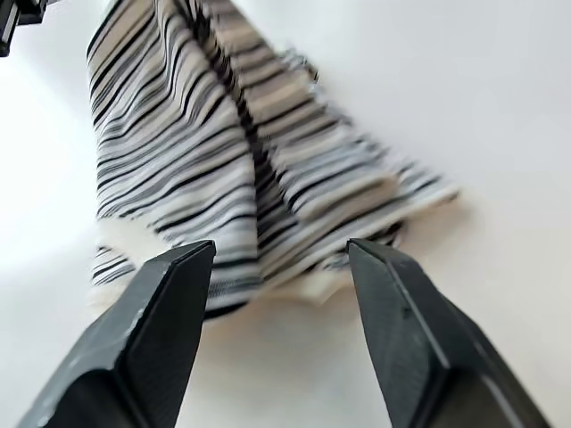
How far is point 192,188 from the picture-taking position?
157 mm

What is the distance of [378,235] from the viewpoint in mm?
128

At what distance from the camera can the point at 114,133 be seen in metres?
0.20

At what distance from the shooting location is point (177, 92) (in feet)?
0.59

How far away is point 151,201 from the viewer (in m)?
0.17

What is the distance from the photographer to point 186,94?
0.18m

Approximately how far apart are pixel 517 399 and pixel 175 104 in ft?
0.69

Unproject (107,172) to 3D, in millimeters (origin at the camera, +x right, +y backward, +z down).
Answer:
(-121, -187, -40)

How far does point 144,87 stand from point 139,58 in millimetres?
24

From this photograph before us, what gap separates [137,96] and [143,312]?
7.52 inches

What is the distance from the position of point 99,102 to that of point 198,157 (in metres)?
0.11

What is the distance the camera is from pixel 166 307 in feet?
0.21

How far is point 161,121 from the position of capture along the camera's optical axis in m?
0.18

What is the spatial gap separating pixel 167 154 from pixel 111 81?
0.09 metres

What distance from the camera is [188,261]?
0.254ft

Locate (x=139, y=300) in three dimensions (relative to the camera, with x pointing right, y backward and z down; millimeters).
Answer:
(-32, -61, 16)

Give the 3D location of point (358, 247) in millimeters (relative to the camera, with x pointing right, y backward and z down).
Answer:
(25, -91, 6)
